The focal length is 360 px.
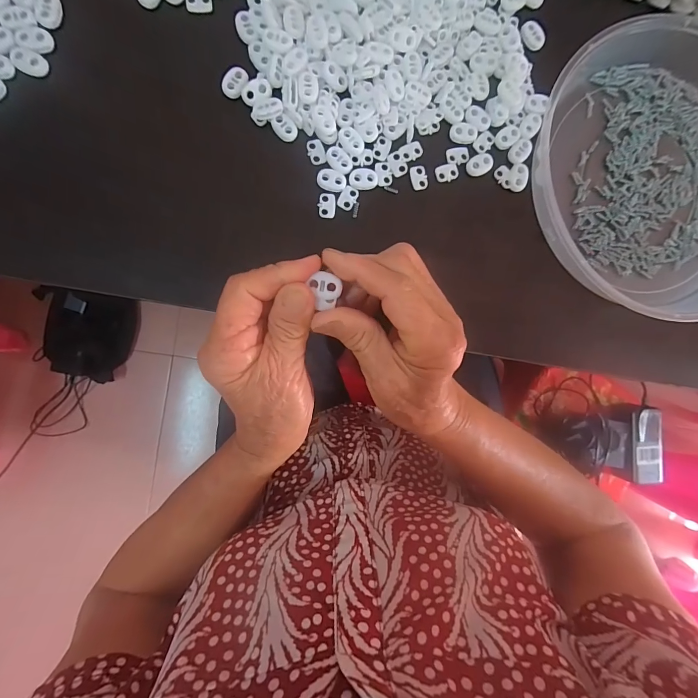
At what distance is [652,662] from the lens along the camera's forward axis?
0.175m

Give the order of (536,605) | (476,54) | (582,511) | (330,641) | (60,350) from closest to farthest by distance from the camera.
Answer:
(330,641) → (536,605) → (582,511) → (476,54) → (60,350)

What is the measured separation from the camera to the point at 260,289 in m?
0.191

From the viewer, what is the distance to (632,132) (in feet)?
1.030

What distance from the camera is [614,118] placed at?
31.3 cm

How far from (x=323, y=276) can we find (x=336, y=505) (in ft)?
0.550

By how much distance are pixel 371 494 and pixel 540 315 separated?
203 mm

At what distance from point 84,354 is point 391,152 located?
92.9 cm

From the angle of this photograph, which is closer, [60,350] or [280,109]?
[280,109]

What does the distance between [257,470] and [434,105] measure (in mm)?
307

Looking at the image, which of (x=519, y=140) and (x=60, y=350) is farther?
(x=60, y=350)

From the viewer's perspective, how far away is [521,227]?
0.994 ft

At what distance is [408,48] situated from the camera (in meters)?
0.281

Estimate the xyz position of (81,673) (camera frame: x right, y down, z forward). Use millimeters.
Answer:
(-147, 178, 200)

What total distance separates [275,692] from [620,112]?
47.1 cm

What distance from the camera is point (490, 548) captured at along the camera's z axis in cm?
22.6

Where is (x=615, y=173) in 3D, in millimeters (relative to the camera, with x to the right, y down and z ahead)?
(230, -152, 313)

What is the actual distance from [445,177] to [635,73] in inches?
7.76

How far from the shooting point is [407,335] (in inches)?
7.58

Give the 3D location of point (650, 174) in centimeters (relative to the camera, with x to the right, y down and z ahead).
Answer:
(26.3, -15.3, 31.7)

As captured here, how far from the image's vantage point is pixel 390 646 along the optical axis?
174 millimetres

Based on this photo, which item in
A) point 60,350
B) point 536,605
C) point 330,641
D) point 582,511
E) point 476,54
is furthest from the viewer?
point 60,350

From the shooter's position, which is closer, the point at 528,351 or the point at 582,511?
the point at 582,511
